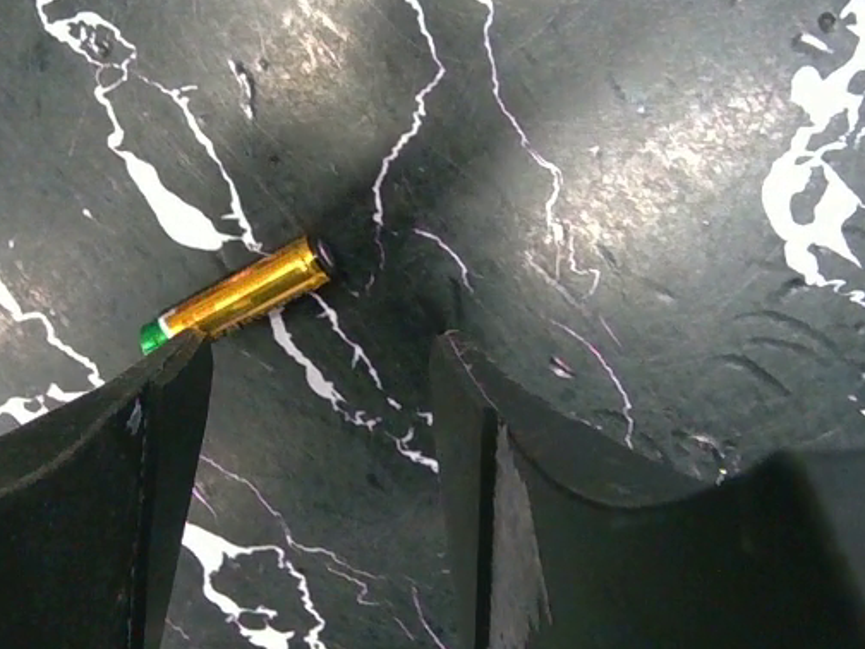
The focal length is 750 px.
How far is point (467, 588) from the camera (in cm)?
10.3
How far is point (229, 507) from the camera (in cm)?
17.2
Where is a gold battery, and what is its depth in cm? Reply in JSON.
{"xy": [239, 291], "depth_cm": 15.1}
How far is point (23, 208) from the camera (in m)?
0.155
